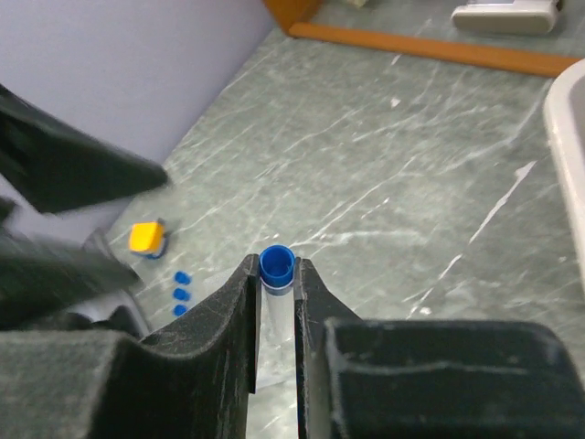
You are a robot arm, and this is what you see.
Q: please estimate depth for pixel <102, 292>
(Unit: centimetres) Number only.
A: 15.1
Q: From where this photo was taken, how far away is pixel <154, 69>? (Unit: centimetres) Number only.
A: 63.2
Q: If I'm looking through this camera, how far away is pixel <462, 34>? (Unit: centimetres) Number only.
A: 46.9
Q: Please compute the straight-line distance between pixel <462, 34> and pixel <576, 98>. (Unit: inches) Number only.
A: 10.7
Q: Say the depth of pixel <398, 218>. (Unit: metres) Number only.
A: 0.423
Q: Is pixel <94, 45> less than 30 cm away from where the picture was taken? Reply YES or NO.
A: NO
